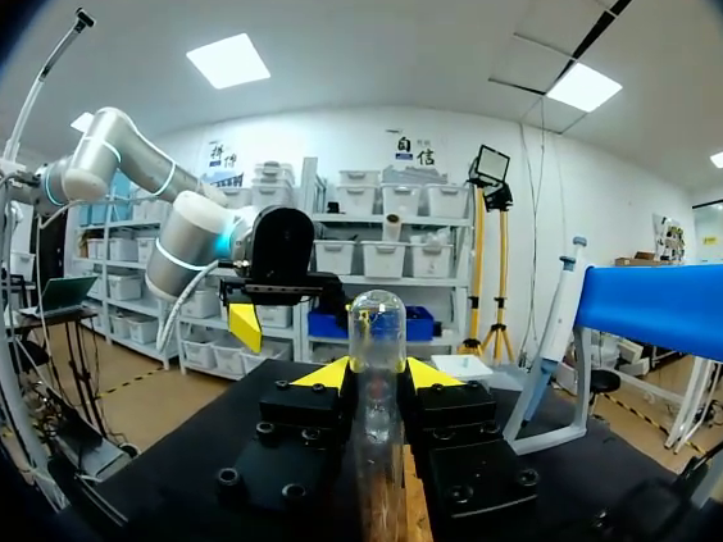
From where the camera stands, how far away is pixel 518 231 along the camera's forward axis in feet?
7.27

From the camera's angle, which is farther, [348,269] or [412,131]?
[412,131]

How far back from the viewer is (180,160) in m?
2.51

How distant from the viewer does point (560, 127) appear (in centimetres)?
204.4

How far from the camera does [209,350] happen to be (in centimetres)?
188.6

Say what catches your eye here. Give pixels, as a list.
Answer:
- test tube (377, 328)

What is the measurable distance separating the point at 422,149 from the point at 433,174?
281 mm

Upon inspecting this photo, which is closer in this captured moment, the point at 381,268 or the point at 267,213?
the point at 267,213

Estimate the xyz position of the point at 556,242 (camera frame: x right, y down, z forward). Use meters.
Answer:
(1.960, -0.274, 2.198)

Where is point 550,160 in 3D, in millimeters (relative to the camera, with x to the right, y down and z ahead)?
(2009, -1179, 2199)

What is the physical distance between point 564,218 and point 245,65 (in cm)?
334.2

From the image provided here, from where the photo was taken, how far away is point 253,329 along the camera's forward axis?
7.27 inches

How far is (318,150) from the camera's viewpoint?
2369 millimetres

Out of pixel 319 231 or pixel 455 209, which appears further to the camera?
pixel 319 231

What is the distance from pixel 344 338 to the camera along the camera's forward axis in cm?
177.5

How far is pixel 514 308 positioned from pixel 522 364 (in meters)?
0.59

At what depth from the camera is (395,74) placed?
1.82 metres

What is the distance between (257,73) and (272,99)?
0.47 m
